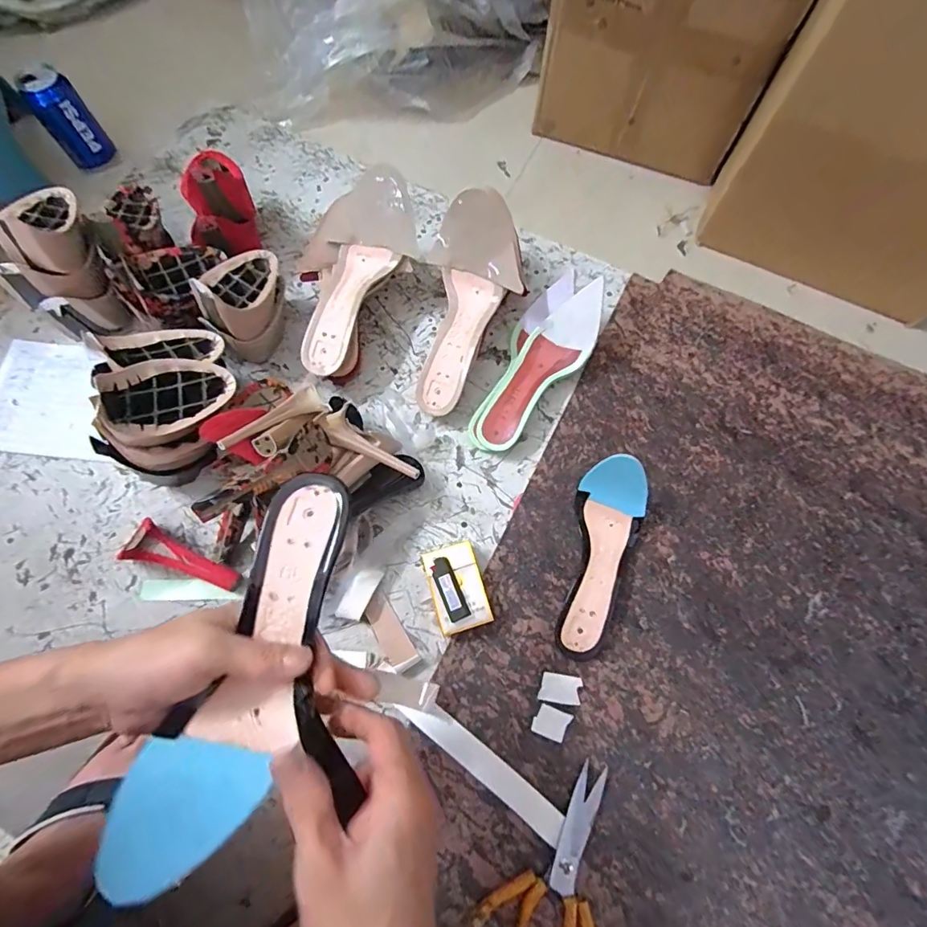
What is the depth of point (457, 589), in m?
0.501
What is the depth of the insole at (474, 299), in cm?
57.1
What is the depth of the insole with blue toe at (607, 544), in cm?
50.8
